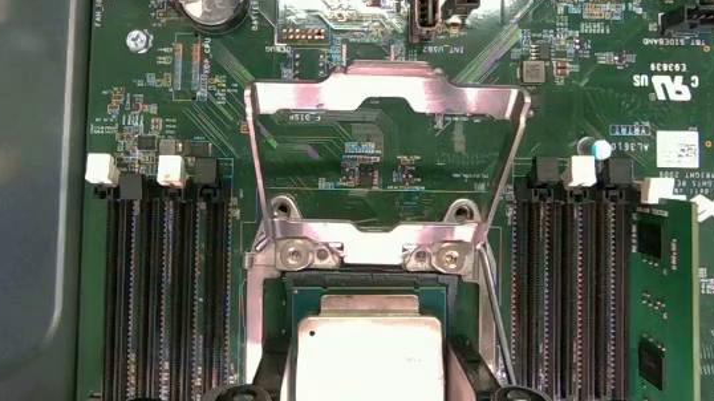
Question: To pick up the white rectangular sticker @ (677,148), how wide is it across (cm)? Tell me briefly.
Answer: Just about 1.3cm.

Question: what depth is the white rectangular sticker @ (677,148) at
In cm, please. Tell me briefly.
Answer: Looks like 16.1cm.

